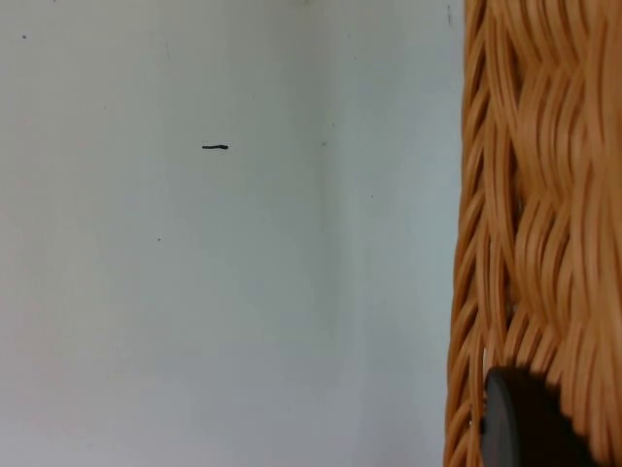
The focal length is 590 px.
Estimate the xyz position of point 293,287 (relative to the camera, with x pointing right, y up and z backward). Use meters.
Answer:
(-0.013, -0.025, -0.346)

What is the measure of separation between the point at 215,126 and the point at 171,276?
0.081 meters

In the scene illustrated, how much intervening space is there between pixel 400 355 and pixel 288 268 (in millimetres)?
105

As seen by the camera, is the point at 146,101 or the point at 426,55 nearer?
the point at 146,101

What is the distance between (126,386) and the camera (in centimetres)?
30.0

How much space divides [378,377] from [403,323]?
3.9 cm

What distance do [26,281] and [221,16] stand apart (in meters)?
0.162

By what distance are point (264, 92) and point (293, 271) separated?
0.333ft

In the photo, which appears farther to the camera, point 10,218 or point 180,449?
point 180,449

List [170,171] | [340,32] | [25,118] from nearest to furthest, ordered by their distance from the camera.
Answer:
[25,118], [170,171], [340,32]

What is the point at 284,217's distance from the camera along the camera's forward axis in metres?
0.339

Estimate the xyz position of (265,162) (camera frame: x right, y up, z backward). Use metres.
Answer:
(-0.027, 0.045, -0.330)

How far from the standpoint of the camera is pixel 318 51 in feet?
1.122

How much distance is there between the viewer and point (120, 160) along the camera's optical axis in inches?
11.44

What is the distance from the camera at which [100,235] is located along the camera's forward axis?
0.946 feet

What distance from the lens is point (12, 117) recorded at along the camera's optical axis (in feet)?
0.869

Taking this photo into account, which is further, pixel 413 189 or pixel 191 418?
pixel 413 189

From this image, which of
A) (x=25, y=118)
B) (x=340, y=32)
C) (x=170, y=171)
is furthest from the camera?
(x=340, y=32)

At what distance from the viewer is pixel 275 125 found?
332 millimetres

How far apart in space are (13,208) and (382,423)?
0.826 feet

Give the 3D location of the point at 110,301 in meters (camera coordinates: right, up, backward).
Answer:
(-0.100, -0.028, -0.293)

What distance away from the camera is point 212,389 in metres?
0.324

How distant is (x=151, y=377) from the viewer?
30.6 centimetres
